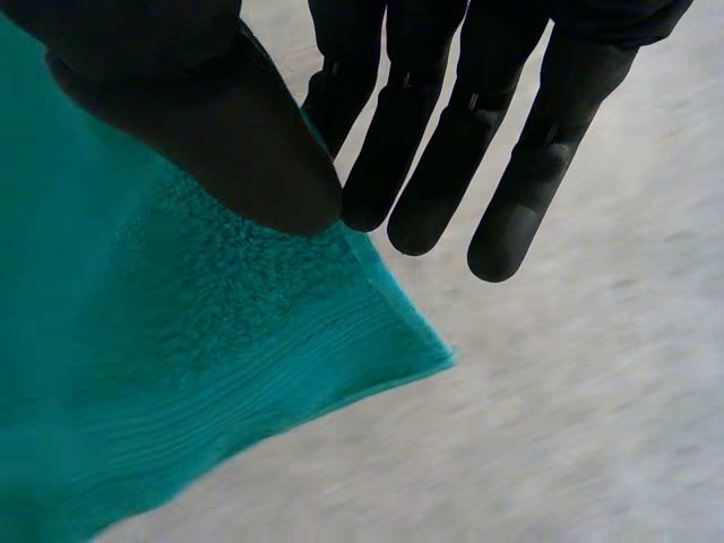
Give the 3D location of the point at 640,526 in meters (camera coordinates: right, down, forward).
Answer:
(0.383, 0.351, 0.598)

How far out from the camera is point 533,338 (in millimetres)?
606

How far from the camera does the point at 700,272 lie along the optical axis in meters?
0.660

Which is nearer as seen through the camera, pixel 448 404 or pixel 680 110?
pixel 448 404

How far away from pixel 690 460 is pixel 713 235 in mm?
332

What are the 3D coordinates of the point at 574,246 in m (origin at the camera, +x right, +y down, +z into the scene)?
(0.308, -0.031, 0.632)

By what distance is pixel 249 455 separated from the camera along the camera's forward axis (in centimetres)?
53.0

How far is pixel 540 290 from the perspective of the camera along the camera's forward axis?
0.616 meters

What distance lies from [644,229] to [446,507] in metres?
0.486

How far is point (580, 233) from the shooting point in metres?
0.636

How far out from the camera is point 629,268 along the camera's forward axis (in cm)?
64.2

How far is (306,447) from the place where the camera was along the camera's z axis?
0.541 meters

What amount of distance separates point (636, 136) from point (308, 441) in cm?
64.8

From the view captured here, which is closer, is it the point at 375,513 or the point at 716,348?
the point at 375,513

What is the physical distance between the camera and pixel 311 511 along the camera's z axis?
0.533 m

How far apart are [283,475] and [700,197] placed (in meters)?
0.725

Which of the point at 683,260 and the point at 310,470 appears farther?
the point at 683,260

